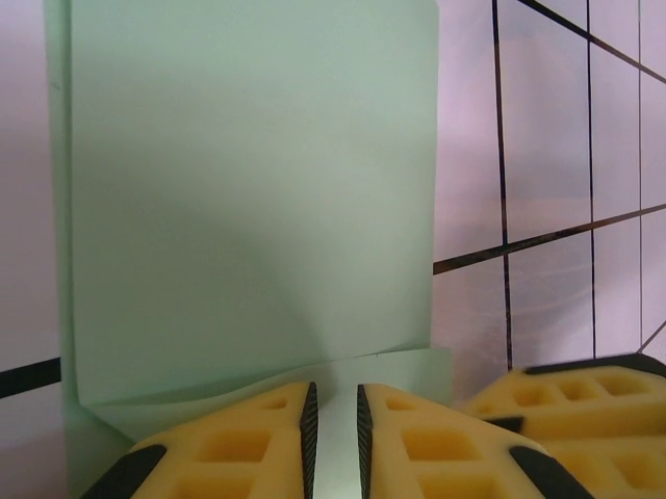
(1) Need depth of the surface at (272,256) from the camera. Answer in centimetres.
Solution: 9.2 centimetres
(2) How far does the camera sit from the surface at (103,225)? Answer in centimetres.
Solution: 7.0 centimetres
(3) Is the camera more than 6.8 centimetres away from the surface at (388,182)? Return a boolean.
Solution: true
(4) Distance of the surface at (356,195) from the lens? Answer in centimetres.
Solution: 10.8 centimetres
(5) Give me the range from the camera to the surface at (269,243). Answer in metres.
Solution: 0.091 metres
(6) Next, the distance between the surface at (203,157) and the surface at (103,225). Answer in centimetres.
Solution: 2.2 centimetres
